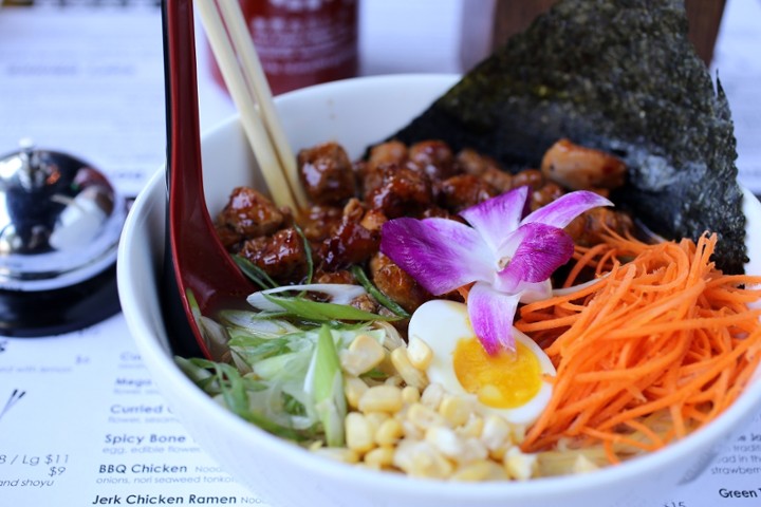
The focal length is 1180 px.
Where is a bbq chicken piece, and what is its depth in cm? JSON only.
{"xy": [581, 167], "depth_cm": 41.1}
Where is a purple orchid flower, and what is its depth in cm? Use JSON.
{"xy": [490, 255], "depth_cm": 36.6}
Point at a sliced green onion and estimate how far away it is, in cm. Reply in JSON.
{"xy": [323, 310], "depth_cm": 35.4}
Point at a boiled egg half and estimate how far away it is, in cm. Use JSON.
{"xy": [481, 369], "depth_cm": 34.0}
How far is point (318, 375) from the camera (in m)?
0.322
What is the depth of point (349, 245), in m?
0.381
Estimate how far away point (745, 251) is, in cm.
36.9
